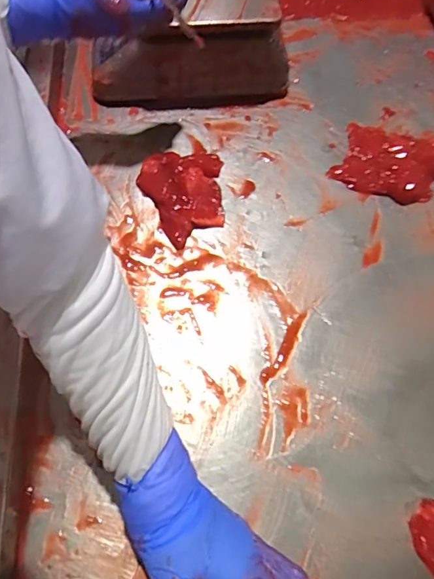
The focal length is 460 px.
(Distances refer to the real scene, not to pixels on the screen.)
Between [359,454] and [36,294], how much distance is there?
36.0 centimetres

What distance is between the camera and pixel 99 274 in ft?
1.09

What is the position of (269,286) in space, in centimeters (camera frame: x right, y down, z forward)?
(6.0, -0.6, 55.8)

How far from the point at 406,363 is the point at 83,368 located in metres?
0.35

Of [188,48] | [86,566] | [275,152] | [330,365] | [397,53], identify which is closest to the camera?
[86,566]

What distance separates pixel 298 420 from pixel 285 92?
0.46 meters

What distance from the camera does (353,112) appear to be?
0.67m

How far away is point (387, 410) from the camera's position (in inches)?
20.17

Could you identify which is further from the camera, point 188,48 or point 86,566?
point 188,48

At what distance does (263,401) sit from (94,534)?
203 mm

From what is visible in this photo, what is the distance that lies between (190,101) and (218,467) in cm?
48.0

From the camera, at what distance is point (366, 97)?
2.254 ft

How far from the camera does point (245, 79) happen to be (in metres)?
0.63

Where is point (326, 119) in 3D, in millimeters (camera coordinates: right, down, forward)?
(159, -248, 666)

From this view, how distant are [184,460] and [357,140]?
18.97 inches

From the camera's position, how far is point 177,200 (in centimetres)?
57.2

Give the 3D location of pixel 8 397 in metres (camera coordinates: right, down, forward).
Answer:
(-0.203, 0.104, 0.448)

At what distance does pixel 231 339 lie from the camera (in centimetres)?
52.8

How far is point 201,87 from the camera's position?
63.2 centimetres

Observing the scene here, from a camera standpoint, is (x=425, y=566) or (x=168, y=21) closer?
(x=425, y=566)

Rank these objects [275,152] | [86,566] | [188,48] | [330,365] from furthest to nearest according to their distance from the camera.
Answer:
[275,152], [188,48], [330,365], [86,566]

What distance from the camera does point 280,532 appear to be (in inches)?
18.32
